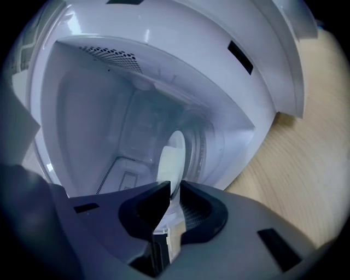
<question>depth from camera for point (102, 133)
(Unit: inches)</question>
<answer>7.5 inches</answer>
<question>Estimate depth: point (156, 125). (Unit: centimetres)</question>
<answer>30.2 centimetres</answer>
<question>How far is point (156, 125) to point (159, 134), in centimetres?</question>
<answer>3.8 centimetres</answer>
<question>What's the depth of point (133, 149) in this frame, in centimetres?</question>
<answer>32.2 centimetres</answer>
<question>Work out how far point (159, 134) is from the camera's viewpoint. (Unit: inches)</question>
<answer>12.4 inches</answer>
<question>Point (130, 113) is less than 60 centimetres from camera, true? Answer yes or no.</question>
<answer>yes</answer>
